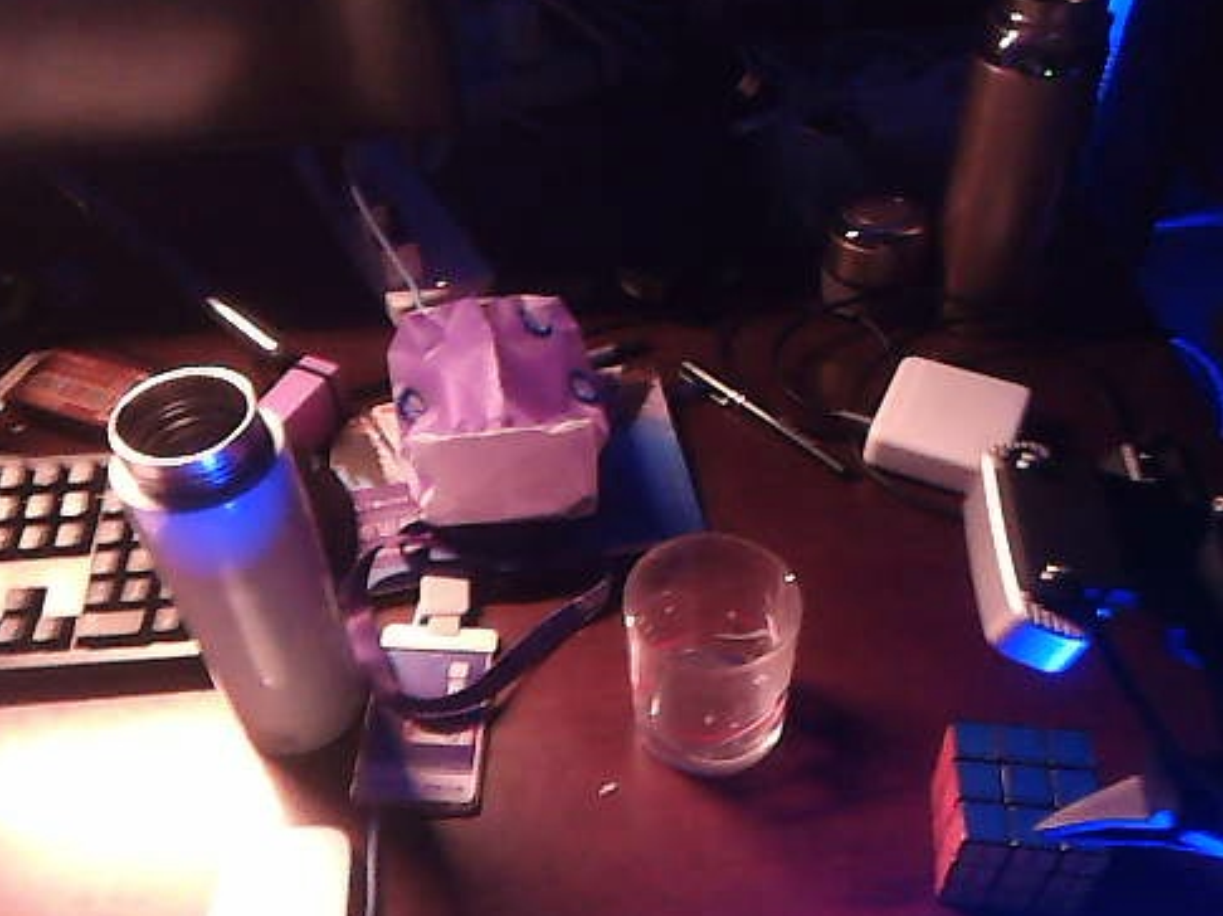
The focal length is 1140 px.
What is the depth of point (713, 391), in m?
0.731
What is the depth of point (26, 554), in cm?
62.2
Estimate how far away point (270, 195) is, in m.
0.896
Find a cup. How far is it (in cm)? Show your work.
Pixel: (713, 602)
Edge pixels: (713, 534), (713, 773)
Apparent size = 773 - 534 = 239 px
Real size ≈ 11.5 cm
Depth = focal length * real size / apparent size = 1140 * 11.5 / 239 = 54.9 cm
